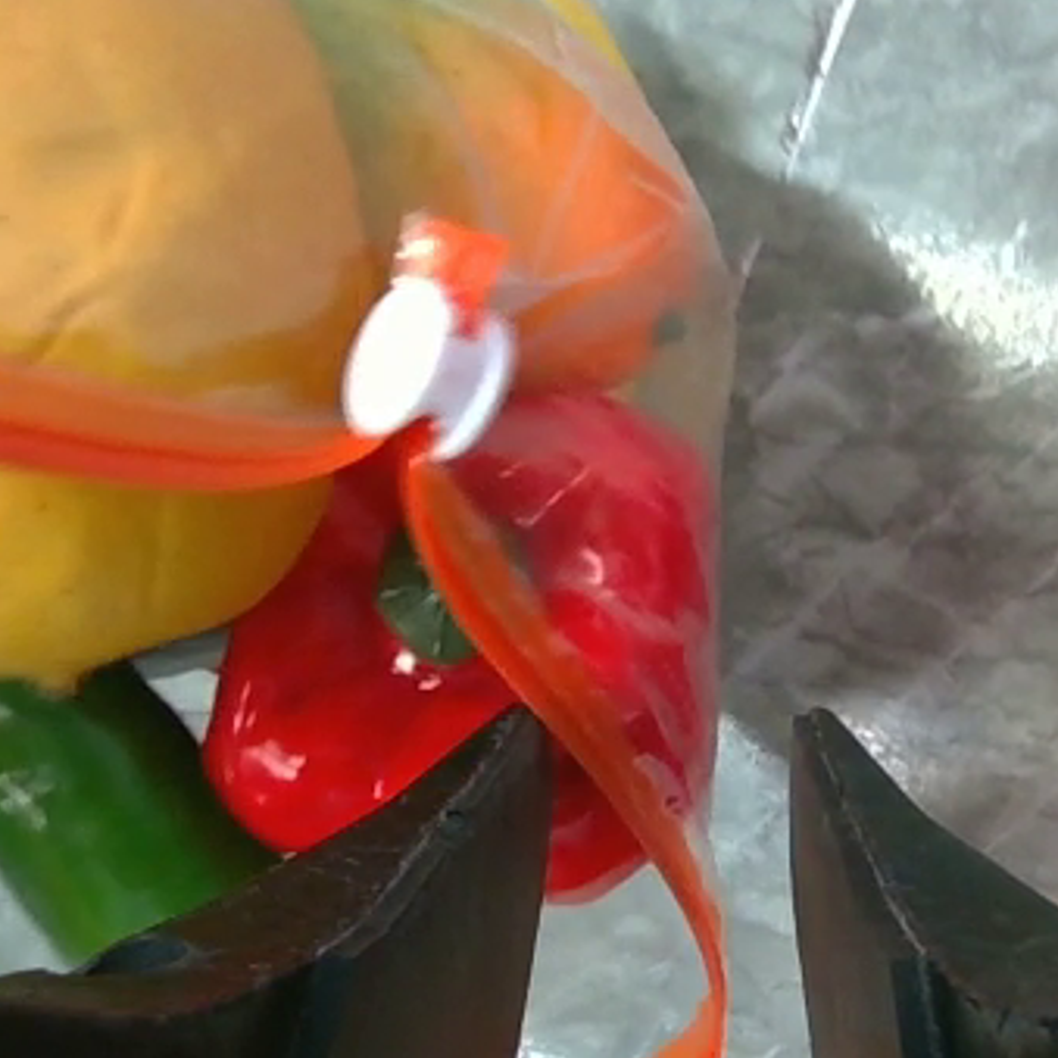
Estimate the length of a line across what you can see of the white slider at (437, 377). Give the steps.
Actual span ≈ 1.5 cm
Edges: (356, 337), (498, 408)
Span in the image = √((498 − 356)² + (408 − 337)²) = 159 px
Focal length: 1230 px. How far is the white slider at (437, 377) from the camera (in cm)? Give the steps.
Depth = focal length × actual span ÷ span in the image = 1230 × 1.5 ÷ 159 = 11.6 cm
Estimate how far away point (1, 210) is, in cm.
11.1
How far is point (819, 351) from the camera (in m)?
0.267
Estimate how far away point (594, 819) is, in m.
0.153
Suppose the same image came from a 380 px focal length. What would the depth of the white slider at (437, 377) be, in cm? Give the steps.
Depth = focal length × actual span ÷ span in the image = 380 × 1.5 ÷ 159 = 3.6 cm
